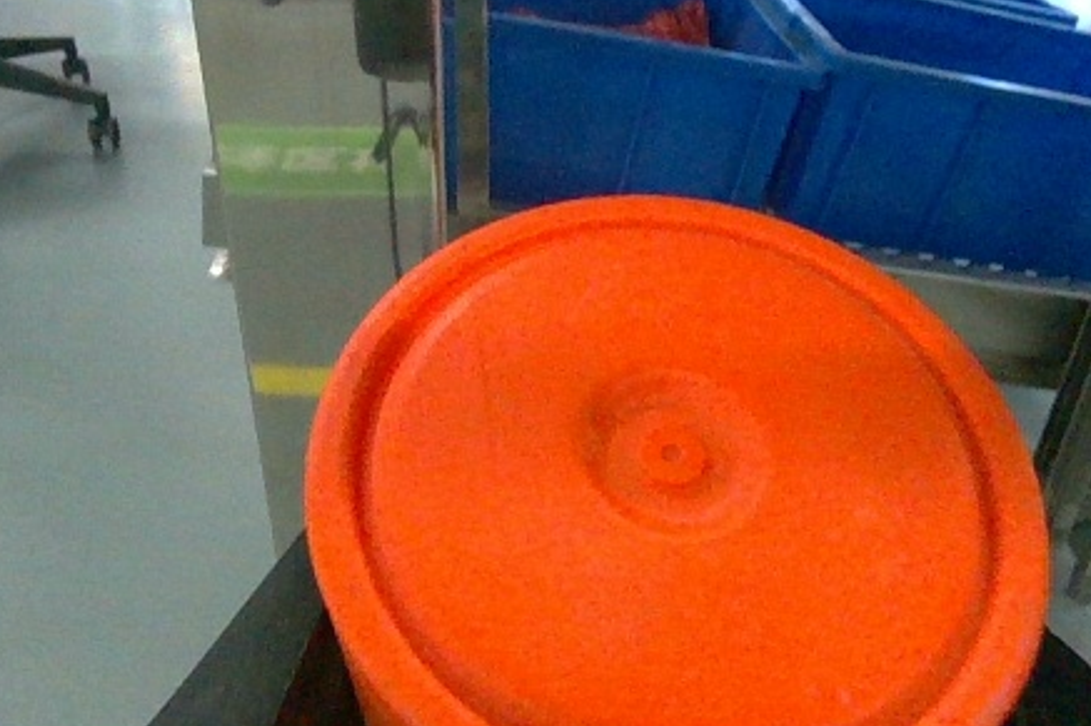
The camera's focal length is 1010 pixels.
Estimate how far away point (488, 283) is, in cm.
7.2
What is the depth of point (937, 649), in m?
0.062
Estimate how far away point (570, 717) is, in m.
0.060
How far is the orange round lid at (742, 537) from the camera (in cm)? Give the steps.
Physical span: about 4.8 cm
Edge pixels: (308, 537), (1047, 537)
Span in pixels = 1047 - 308 = 739 px
Distance = focal length * physical span / span in pixels = 1010 * 4.8 / 739 = 6.6 cm
